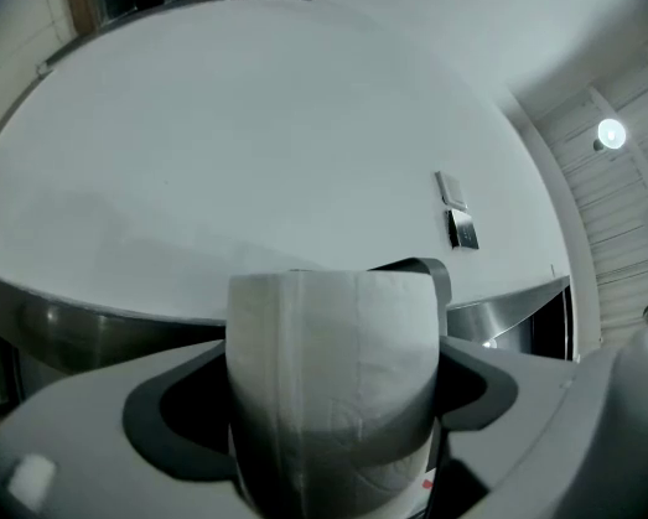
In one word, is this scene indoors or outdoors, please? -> Indoors
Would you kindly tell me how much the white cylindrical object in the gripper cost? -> Sorry, I can't tell its price.
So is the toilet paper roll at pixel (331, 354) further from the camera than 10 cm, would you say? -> nope
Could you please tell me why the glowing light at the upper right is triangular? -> The glowing light at the upper right is actually round, not triangular.
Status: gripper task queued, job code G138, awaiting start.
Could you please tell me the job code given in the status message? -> The job code is G138.
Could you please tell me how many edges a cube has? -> A cube has twelve edges.
